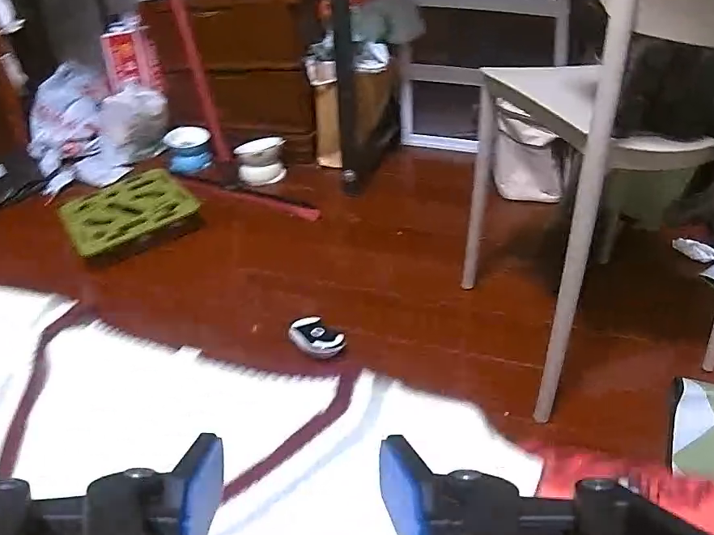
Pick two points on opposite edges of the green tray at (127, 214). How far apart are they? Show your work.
True span ≈ 30.7 cm
Opposite edges: (70, 238), (188, 192)
Apparent span = √((188 − 70)² + (238 − 192)²) = 127 px
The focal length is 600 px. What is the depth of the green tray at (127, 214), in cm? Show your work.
Distance = focal length × true span ÷ apparent span = 600 × 30.7 ÷ 127 = 145.0 cm
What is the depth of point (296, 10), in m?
1.36
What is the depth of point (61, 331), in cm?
32.2
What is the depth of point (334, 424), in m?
0.25
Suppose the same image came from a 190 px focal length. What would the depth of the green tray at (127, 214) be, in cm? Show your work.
Distance = focal length × true span ÷ apparent span = 190 × 30.7 ÷ 127 = 45.9 cm
